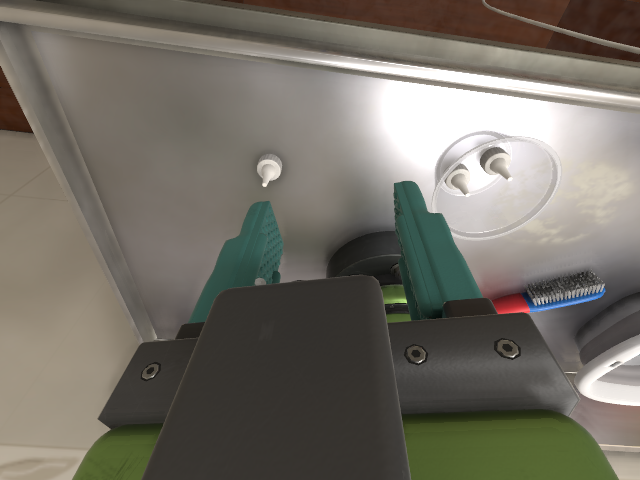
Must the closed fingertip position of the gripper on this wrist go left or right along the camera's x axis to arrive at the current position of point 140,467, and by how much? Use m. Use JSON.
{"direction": "left", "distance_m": 0.040}

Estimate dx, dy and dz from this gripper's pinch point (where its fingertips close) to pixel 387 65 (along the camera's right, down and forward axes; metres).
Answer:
(0.049, -0.134, 0.105)

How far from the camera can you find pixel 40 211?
86.4cm

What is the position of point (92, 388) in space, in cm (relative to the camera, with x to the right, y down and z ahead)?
(-39.8, 26.0, 54.9)

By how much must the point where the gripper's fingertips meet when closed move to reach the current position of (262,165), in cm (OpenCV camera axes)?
(-6.9, -6.8, 18.2)

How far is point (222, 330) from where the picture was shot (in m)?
0.052

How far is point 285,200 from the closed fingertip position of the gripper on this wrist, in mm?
237

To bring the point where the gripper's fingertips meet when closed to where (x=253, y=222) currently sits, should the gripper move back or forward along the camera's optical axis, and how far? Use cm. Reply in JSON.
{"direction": "back", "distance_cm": 1.9}

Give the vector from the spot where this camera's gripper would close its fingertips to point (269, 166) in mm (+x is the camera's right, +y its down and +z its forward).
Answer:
(-61, -66, 179)

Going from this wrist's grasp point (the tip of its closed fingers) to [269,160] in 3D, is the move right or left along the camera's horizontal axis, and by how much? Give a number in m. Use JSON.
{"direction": "left", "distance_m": 0.061}

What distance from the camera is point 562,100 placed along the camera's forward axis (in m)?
0.301

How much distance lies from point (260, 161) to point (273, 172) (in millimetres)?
19

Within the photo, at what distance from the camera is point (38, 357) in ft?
1.892

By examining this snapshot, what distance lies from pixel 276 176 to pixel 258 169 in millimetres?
21

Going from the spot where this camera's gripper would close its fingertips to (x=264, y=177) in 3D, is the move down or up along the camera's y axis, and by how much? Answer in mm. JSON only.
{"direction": "up", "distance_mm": 53}

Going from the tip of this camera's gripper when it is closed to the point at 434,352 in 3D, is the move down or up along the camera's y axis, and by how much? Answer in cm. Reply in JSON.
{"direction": "down", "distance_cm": 3.6}

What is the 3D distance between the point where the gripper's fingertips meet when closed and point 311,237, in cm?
26.8

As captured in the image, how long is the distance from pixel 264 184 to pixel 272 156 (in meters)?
0.040

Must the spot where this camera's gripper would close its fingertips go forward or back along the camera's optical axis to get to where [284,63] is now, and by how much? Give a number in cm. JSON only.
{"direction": "forward", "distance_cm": 12.8}

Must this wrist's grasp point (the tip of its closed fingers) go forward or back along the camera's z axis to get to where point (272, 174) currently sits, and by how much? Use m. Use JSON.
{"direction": "forward", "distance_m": 0.179}
